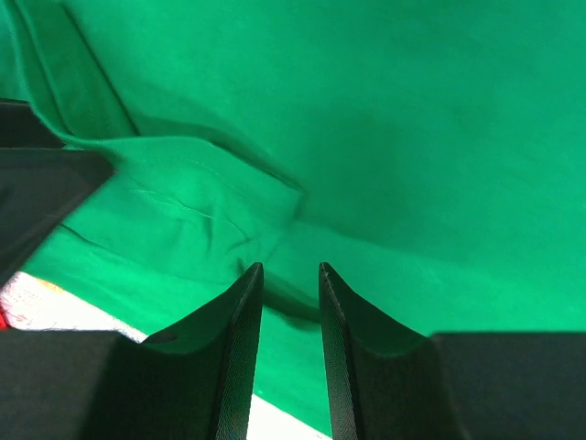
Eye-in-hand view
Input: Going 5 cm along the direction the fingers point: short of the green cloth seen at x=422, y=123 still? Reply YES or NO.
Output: NO
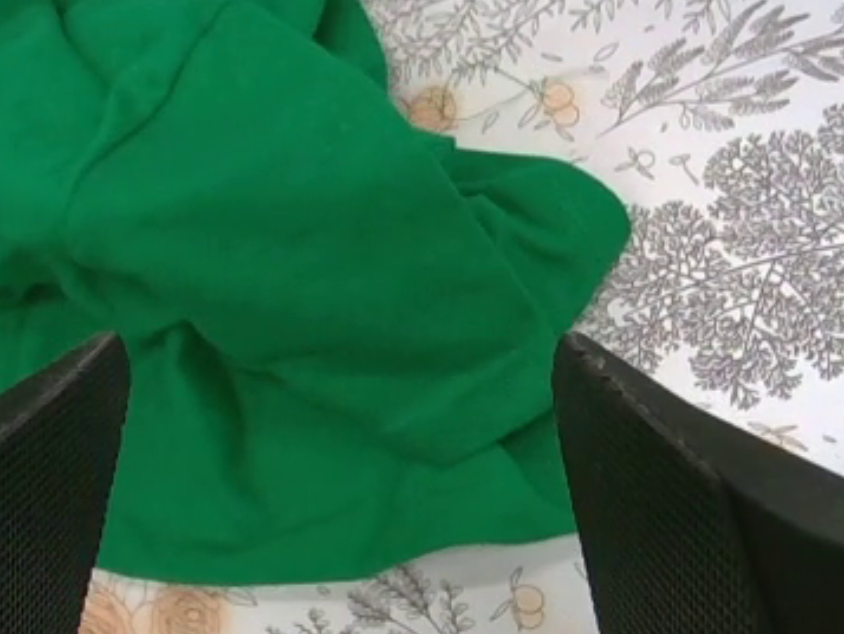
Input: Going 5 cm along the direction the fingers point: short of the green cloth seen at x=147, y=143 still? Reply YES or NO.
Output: YES
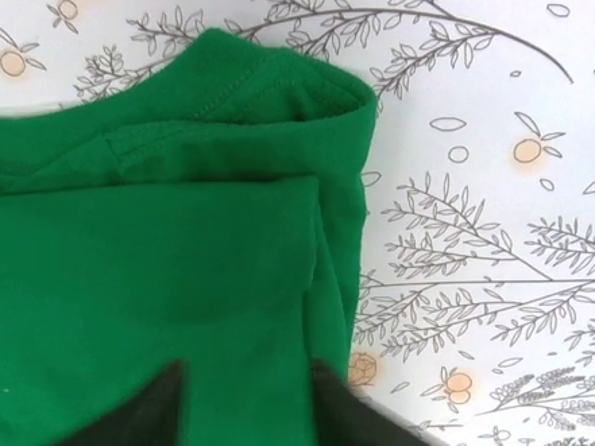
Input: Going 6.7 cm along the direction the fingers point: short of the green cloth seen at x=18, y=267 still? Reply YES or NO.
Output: NO
